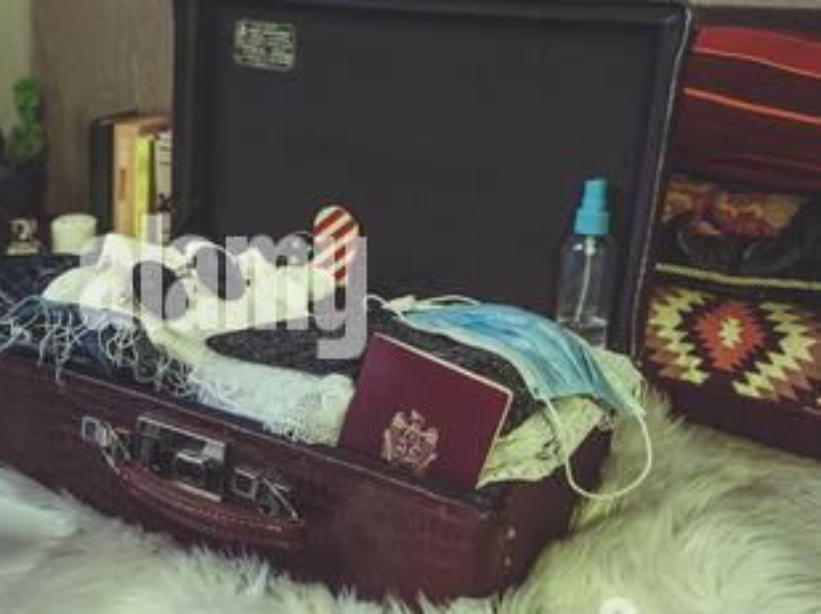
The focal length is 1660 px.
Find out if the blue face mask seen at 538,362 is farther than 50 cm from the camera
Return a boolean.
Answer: True
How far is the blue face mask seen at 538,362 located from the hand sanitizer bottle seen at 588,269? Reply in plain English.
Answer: Somewhere around 17.4 cm.
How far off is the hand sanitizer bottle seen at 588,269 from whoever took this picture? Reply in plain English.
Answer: Around 117.4 cm.
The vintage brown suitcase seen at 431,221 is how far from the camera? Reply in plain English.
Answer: Maybe 126.3 cm.
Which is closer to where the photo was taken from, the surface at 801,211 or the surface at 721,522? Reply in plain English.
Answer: Should be the surface at 721,522.
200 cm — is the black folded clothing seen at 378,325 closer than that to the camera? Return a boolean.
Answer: True
